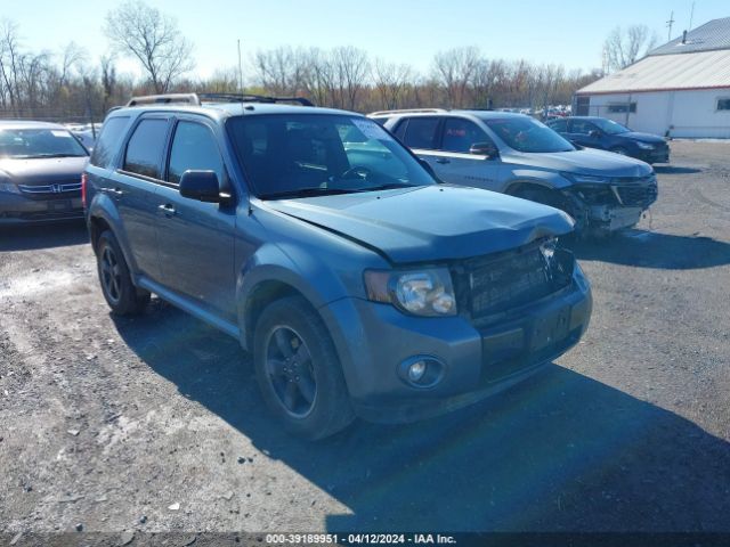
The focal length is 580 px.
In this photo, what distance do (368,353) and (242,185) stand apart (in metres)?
1.56

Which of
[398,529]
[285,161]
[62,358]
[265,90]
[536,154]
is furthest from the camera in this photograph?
[265,90]

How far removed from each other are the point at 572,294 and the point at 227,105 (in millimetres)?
2870

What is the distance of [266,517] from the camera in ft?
9.37

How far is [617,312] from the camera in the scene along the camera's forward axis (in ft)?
18.0

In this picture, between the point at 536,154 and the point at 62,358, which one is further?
the point at 536,154

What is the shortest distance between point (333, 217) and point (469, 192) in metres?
1.24

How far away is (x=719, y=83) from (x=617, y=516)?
38521 millimetres

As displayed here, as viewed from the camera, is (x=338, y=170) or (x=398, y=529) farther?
(x=338, y=170)

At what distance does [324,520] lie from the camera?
284 cm

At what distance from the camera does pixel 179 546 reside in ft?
8.75

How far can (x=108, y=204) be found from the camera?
5305 millimetres

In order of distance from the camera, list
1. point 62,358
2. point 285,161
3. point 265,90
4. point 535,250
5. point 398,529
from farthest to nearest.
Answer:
point 265,90 > point 62,358 > point 285,161 > point 535,250 > point 398,529

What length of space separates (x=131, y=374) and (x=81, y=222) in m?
6.87

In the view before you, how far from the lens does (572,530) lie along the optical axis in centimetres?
269

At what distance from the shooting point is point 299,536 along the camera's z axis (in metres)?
2.73

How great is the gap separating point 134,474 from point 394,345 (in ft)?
5.47

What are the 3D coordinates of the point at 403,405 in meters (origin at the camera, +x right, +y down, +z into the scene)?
(0.19, 0.66, 2.92)

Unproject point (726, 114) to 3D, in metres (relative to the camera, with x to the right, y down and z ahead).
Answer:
(20.88, -9.21, 33.53)

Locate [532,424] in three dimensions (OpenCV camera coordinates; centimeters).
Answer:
(104, 94, 360)

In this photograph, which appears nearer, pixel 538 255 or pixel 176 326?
pixel 538 255

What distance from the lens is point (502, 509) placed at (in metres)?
2.86

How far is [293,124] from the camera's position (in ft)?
14.1
